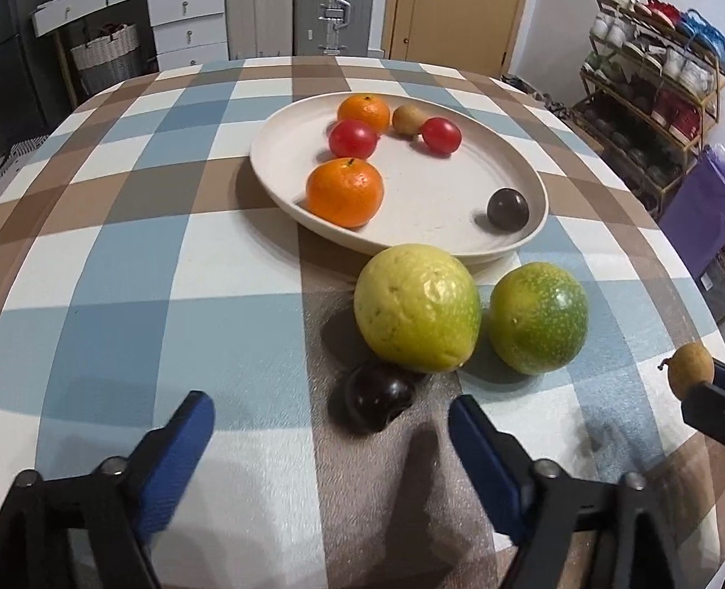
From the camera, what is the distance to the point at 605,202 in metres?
0.28

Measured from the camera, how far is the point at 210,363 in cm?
13.4

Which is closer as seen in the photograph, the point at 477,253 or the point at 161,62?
the point at 477,253

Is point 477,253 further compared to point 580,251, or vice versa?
point 580,251

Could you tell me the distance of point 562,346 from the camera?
0.391 ft

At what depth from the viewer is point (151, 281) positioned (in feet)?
0.51

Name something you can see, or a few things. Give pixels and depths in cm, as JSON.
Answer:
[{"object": "white plate", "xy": [451, 215], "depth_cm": 20.8}, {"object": "big yellow-green fruit", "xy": [418, 307], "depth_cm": 11.2}, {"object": "dark plum", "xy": [377, 402], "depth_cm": 11.5}]

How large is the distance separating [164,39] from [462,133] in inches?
63.62

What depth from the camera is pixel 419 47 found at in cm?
181.6

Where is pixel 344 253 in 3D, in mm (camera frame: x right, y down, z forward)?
(-9, -22, 181)

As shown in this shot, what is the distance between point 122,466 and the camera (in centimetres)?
5.9

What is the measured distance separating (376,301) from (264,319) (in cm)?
5.9

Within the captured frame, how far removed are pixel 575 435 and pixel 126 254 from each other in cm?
25.8

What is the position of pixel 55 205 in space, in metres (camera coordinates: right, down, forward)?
(-0.239, -0.074, 0.182)

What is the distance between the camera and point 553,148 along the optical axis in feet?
1.07

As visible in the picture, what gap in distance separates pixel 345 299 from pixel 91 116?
407mm

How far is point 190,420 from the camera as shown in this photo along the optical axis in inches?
3.40
